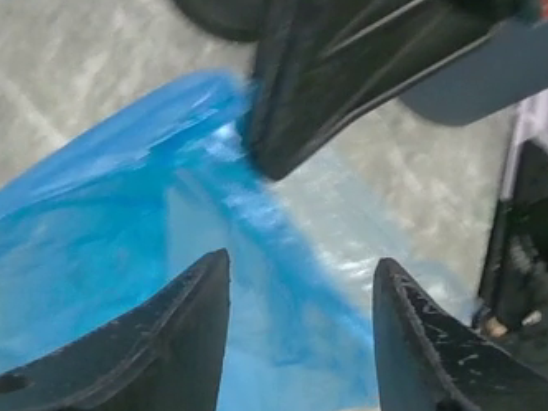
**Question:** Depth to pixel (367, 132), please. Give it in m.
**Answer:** 0.533

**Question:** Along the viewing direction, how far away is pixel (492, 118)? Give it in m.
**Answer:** 0.617

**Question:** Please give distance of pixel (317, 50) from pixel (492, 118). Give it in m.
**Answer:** 0.505

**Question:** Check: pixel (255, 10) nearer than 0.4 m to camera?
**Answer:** no

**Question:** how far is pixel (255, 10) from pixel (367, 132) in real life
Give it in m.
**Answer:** 0.133

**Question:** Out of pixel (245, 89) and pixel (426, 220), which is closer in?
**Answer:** pixel (245, 89)

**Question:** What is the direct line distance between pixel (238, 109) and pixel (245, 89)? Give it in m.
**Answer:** 0.006

